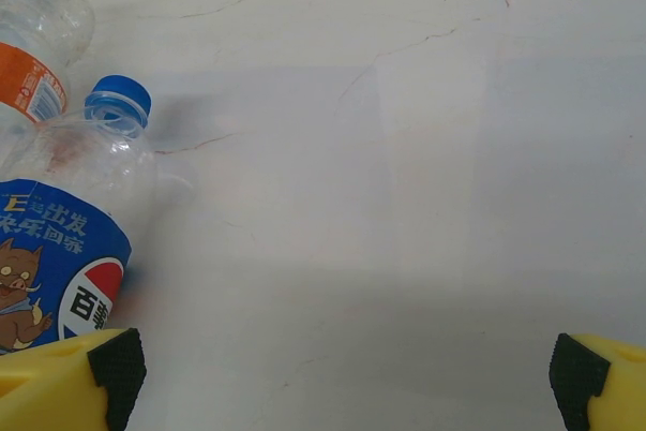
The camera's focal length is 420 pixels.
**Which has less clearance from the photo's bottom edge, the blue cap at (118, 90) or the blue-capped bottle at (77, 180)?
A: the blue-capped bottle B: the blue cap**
A

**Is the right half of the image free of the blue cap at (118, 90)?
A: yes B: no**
A

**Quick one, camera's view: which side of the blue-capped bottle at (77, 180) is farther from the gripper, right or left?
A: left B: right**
A

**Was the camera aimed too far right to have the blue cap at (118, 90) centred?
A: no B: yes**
B

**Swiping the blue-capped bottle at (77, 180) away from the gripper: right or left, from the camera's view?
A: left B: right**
A

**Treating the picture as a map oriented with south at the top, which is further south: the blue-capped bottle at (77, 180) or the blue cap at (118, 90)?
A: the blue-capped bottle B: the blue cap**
B

